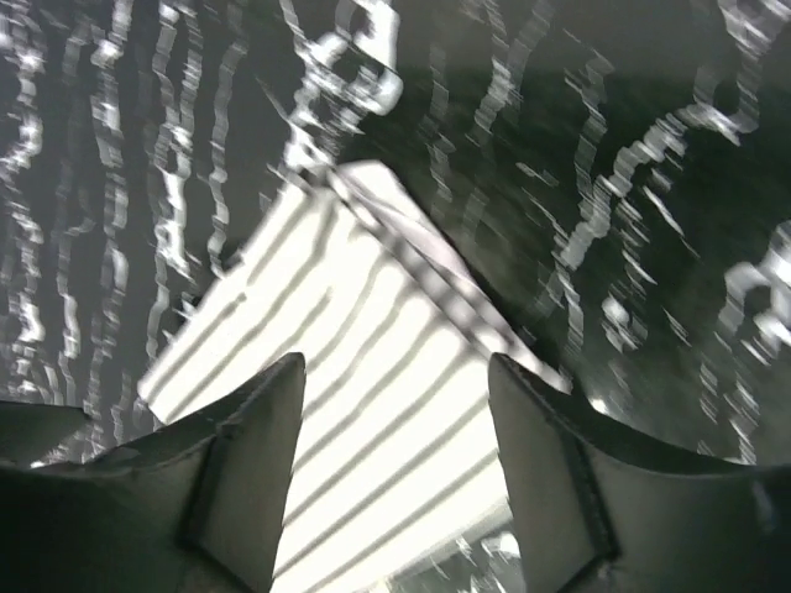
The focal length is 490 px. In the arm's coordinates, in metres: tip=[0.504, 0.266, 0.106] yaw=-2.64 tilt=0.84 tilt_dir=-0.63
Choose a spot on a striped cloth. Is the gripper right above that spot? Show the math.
Striped cloth: pixel (347, 281)
Where the gripper would land: (462, 329)
Gap right in the image ≈ -0.058 m
Gap up in the image ≈ 0.018 m
Image right, in the arm's axes = (cos(yaw), sin(yaw)) = (cos(-2.64), sin(-2.64)) = (-0.877, -0.481)
Image up, in the arm's axes = (-sin(yaw), cos(yaw)) = (0.481, -0.877)
Move = gap right * image right + gap up * image up = -0.058 * (-0.877, -0.481) + 0.018 * (0.481, -0.877) = (0.060, 0.012) m
Target = tip + move = (0.504, 0.266) + (0.060, 0.012) = (0.564, 0.278) m
Length of the move = sqrt(0.060^2 + 0.012^2) = 0.061 m
Lined up (within 0.02 m)? 0.061 >= 0.02, so no
